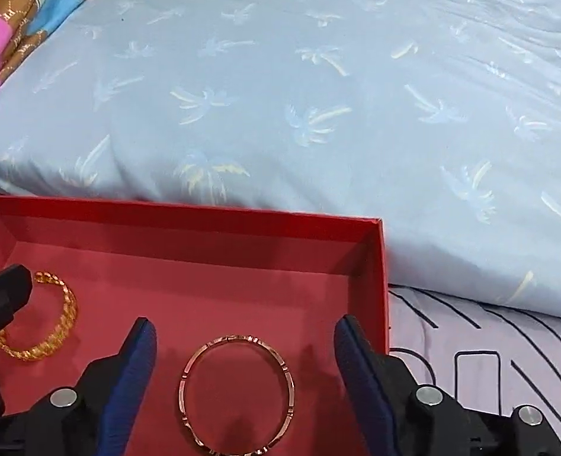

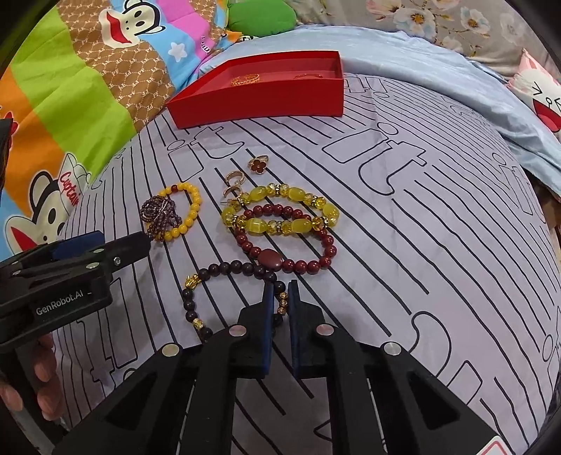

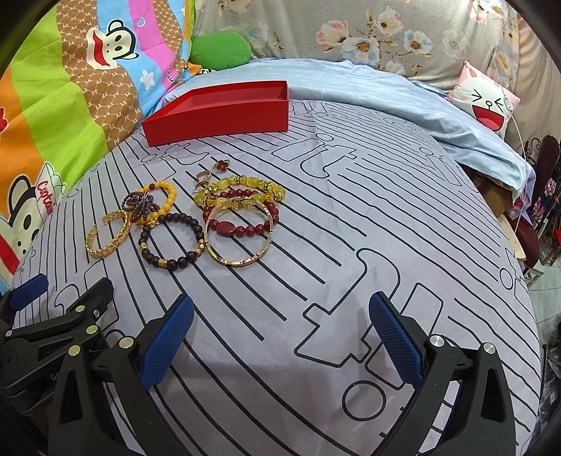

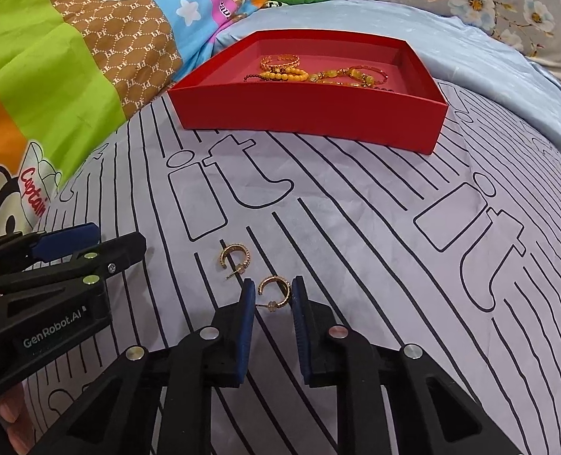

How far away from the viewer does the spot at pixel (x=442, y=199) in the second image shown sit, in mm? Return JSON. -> {"estimate_mm": 144}
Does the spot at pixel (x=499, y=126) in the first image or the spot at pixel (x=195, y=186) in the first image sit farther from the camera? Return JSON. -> {"estimate": "spot at pixel (x=499, y=126) in the first image"}
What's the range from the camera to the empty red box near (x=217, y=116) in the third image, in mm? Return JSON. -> {"estimate_mm": 273}
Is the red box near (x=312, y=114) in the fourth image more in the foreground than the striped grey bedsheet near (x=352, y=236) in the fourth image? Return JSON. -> {"estimate": false}
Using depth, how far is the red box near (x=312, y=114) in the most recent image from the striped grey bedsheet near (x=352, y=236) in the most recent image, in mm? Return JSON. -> {"estimate_mm": 102}
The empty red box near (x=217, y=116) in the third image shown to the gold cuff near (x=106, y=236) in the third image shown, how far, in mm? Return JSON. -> {"estimate_mm": 221}
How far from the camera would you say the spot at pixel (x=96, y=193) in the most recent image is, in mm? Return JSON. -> {"estimate_mm": 192}
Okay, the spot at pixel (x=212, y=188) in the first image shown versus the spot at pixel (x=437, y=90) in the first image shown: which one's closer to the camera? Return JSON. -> {"estimate": "spot at pixel (x=212, y=188) in the first image shown"}
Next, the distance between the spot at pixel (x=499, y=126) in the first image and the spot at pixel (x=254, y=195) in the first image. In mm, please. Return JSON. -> {"estimate_mm": 189}
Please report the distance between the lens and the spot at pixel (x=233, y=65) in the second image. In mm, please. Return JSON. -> {"estimate_mm": 361}
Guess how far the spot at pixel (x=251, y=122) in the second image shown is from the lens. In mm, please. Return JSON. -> {"estimate_mm": 242}
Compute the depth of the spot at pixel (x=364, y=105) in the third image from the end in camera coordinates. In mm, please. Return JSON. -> {"estimate_mm": 240}
